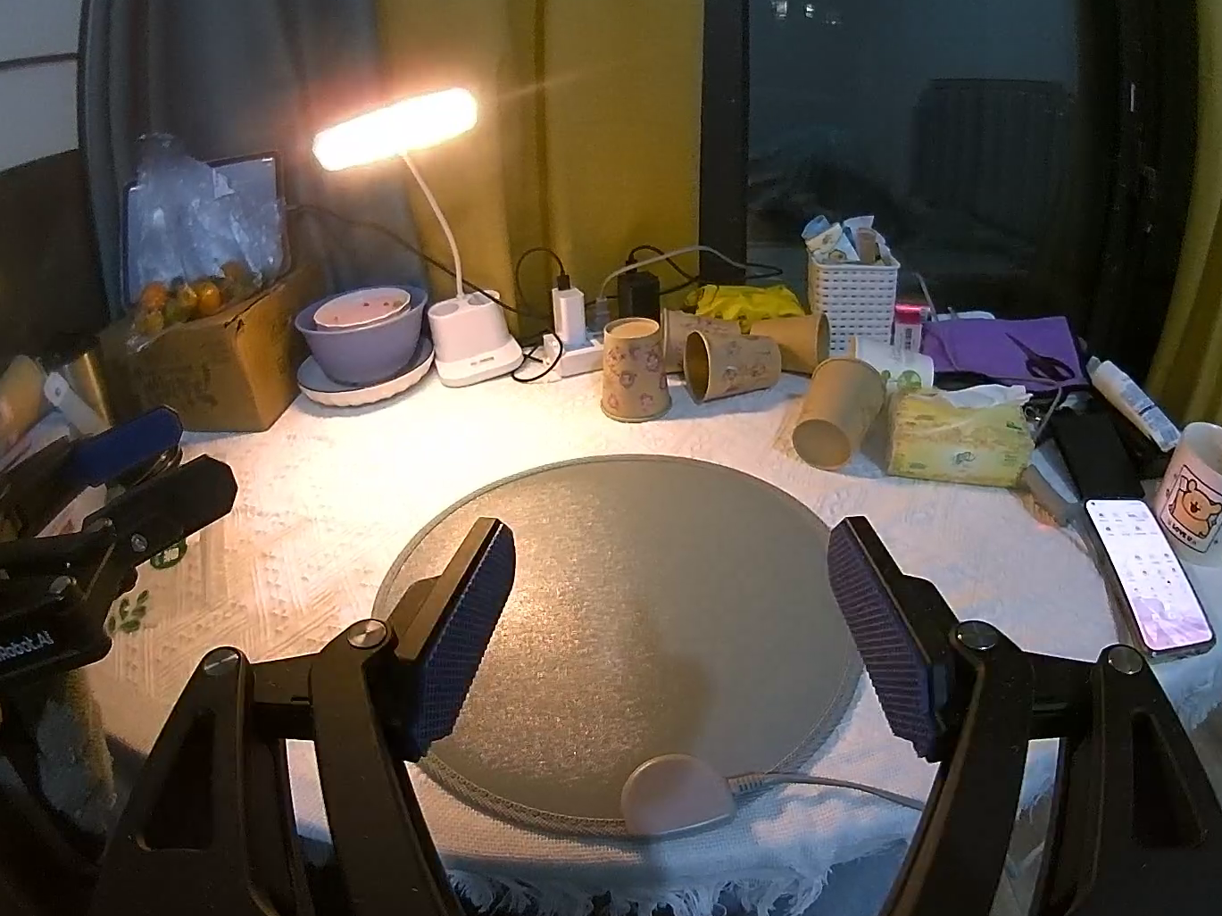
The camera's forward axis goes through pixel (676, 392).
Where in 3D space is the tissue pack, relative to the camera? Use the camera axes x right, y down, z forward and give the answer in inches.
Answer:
[9.0, 1.9, 15.4]
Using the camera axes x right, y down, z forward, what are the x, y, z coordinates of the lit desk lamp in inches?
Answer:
[-9.6, -8.7, 16.0]
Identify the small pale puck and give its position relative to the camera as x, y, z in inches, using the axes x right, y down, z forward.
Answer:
[0.1, 7.4, 7.7]
